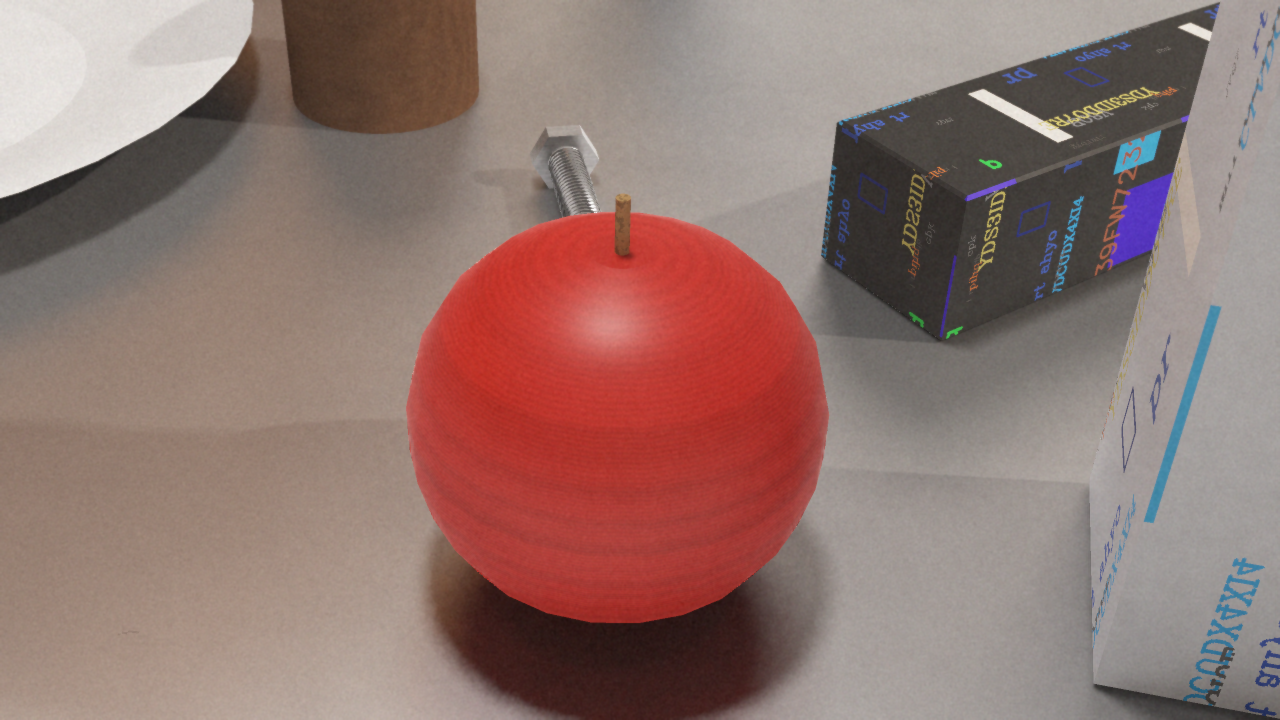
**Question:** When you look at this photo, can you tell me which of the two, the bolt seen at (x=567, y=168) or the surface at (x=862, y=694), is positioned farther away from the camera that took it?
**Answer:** Comparing how far the bolt seen at (x=567, y=168) and the surface at (x=862, y=694) are from the camera, the farther is the bolt seen at (x=567, y=168).

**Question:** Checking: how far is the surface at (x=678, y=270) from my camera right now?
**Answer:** From where the picture was taken, the surface at (x=678, y=270) is about 24.0 centimetres away.

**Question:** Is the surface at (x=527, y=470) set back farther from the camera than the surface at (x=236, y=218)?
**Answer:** no

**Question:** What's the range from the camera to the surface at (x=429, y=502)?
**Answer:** From the lens, the surface at (x=429, y=502) is about 25.2 centimetres away.

